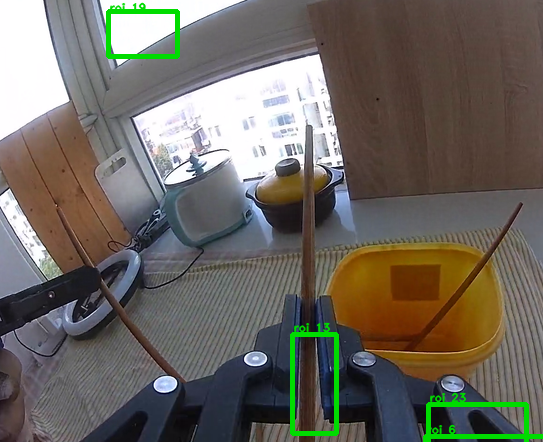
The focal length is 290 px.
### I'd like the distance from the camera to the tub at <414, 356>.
0.154 m

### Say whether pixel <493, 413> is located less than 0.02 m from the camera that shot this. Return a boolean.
false

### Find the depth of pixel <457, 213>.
0.454 m

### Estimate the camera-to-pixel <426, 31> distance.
0.370 m

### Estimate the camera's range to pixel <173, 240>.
0.693 m

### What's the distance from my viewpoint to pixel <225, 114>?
0.706 m

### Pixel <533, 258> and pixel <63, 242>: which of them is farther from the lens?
pixel <63, 242>

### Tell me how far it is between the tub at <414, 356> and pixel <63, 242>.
0.759 m

